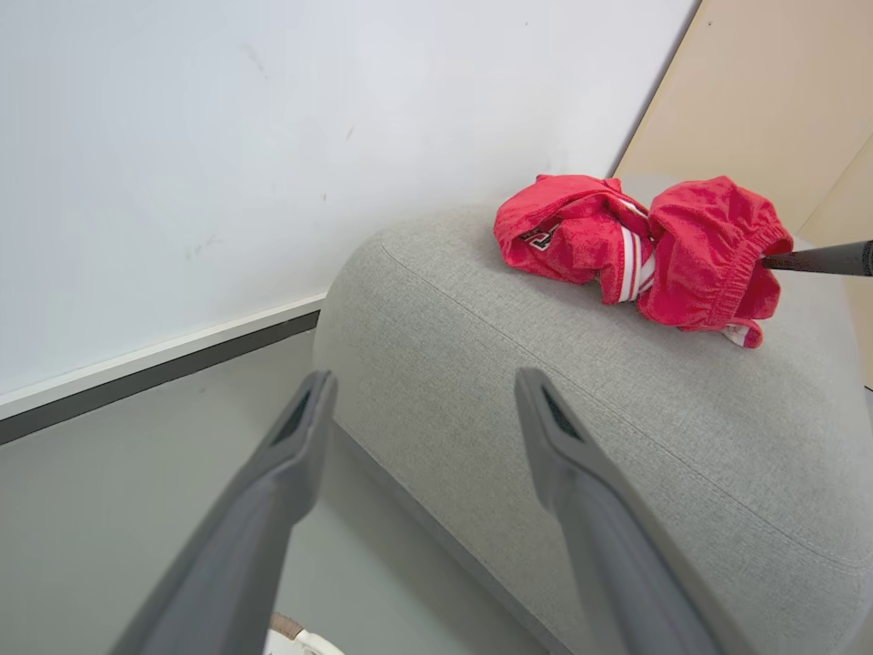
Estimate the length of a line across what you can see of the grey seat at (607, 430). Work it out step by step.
Real span: about 50.7 cm
Opposite edges: (346, 431), (870, 429)
Apparent span = sqrt((870 - 346)^2 + (431 - 429)^2) = 524 px
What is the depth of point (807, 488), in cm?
32.0
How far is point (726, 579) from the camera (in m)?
0.310
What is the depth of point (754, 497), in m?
0.315
